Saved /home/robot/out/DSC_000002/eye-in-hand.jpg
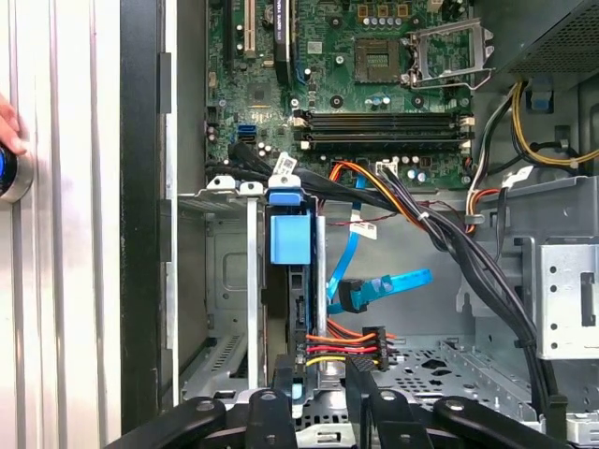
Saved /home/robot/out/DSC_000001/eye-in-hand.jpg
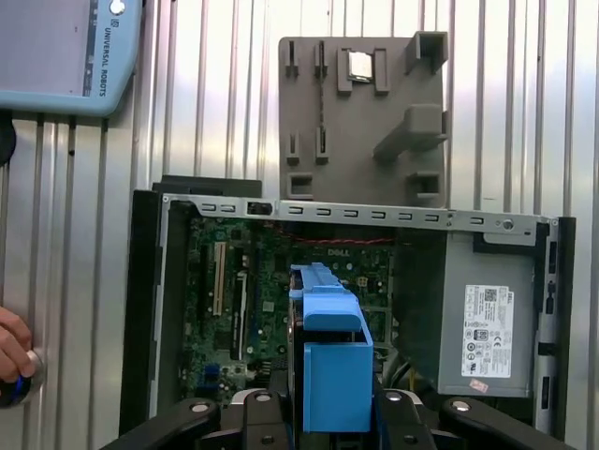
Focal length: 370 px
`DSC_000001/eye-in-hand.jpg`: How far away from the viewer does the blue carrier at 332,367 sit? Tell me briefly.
The depth is 11.2 cm.
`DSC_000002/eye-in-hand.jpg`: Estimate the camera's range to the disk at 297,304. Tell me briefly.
The disk at 297,304 sits about 20.5 cm away.
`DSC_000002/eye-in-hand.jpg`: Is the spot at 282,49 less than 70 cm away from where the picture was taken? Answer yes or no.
yes
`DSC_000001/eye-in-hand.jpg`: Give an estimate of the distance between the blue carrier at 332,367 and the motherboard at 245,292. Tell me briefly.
Close to 27.4 cm.
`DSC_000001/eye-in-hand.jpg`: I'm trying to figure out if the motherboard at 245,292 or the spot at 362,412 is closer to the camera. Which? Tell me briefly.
That's the spot at 362,412.
